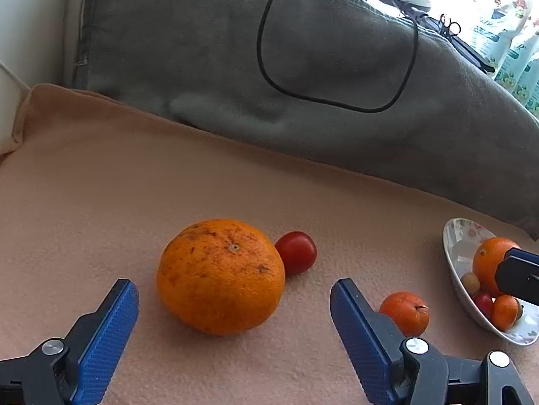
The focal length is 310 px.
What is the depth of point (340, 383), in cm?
16.5
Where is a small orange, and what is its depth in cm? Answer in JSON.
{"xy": [406, 308], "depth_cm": 18.8}
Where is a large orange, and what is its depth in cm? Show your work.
Pixel: (222, 276)
Opposite edges: (162, 254), (279, 298)
Size in the image = √((279 − 162)² + (298 − 254)²) = 125 px
Real size ≈ 6.7 cm
Depth = focal length × real size ÷ size in the image = 310 × 6.7 ÷ 125 = 16.6 cm
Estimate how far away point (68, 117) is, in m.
0.268
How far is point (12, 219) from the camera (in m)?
0.186
